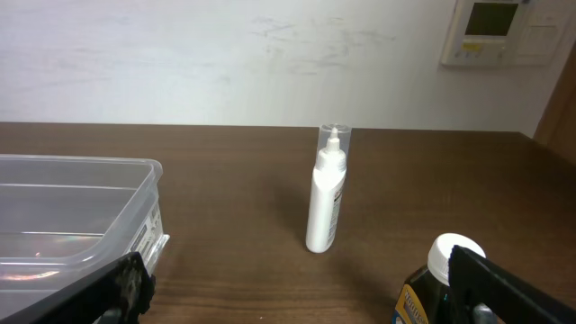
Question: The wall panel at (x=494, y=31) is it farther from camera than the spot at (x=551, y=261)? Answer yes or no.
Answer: Yes

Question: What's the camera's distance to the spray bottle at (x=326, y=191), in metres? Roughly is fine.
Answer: 0.28 m, roughly.

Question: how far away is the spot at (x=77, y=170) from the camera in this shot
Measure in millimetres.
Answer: About 300 mm from the camera.

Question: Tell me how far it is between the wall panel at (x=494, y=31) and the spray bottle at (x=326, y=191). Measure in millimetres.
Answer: About 527 mm, straight-line.

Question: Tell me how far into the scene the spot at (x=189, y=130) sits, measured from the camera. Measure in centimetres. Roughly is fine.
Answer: 59 cm from the camera.

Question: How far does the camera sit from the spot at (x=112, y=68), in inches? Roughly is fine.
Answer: Roughly 22 in from the viewpoint.

